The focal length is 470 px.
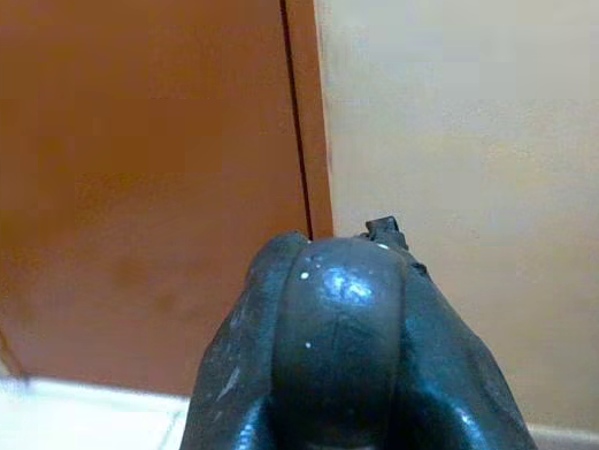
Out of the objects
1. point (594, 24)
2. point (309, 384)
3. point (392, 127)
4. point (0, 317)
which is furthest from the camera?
point (0, 317)

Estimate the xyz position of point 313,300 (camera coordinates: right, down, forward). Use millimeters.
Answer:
(2, 10, 60)

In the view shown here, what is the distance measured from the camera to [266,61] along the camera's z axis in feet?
1.835

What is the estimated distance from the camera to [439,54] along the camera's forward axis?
499 mm

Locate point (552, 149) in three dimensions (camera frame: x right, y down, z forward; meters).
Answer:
(0.286, -0.086, 0.526)

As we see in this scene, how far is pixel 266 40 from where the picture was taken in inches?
21.43

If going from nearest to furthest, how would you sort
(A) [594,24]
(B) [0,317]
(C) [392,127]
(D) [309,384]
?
(D) [309,384]
(A) [594,24]
(C) [392,127]
(B) [0,317]

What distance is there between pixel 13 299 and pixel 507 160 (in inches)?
37.80

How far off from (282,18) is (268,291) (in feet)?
1.699

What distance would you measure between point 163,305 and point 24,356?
0.450 m

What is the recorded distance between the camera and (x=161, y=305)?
33.77 inches

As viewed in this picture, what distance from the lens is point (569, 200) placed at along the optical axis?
555mm

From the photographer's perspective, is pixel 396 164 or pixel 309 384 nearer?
pixel 309 384

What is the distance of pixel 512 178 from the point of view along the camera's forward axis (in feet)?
1.832

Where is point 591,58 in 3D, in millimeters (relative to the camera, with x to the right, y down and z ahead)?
(291, -166, 463)

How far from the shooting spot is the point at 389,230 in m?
0.092

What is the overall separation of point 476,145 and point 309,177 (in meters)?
0.216

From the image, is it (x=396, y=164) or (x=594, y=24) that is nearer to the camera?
(x=594, y=24)

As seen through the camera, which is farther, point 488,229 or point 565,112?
point 488,229

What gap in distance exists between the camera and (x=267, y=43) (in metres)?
0.546

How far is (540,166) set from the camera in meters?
0.541

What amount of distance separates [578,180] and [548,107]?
0.325ft

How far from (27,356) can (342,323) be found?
3.960ft
